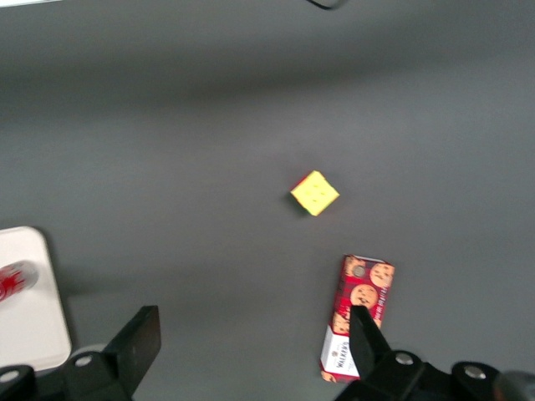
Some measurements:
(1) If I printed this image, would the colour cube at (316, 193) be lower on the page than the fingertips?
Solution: no
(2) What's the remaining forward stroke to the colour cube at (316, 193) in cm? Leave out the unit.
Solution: 40.1
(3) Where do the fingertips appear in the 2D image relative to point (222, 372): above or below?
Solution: above
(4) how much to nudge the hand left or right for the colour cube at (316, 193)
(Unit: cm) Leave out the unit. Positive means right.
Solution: 8.4
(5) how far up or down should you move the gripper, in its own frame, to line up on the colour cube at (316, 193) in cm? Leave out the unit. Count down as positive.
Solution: -1.5
